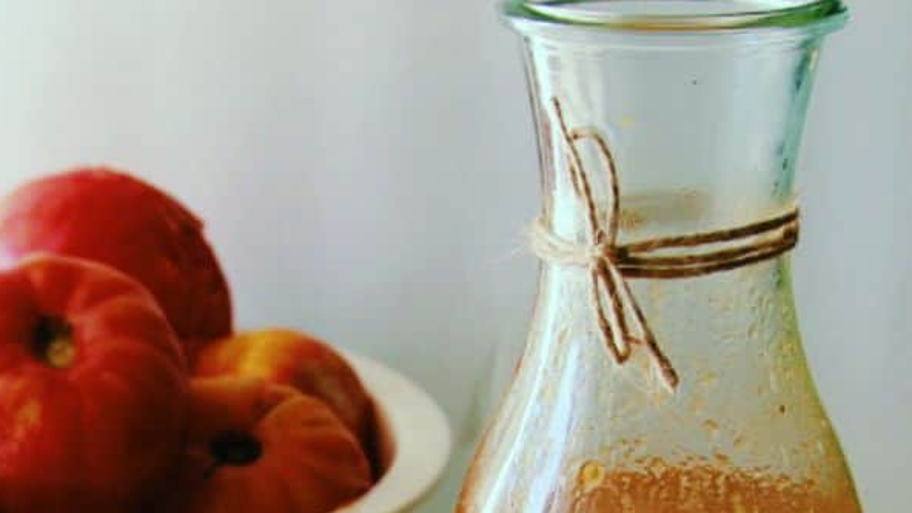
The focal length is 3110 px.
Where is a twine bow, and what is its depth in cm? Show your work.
Position in the image: (644, 254)
Edge pixels: (536, 221), (771, 258)
Size in pixels = sqrt((771 - 536)^2 + (258 - 221)^2) = 238 px
Physical size: about 4.8 cm
Distance = focal length * physical size / size in pixels = 3110 * 4.8 / 238 = 62.7 cm
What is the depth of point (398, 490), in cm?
84.8
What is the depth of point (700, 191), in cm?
62.8
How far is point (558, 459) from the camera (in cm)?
64.9
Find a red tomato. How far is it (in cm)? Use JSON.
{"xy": [51, 392], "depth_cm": 79.4}
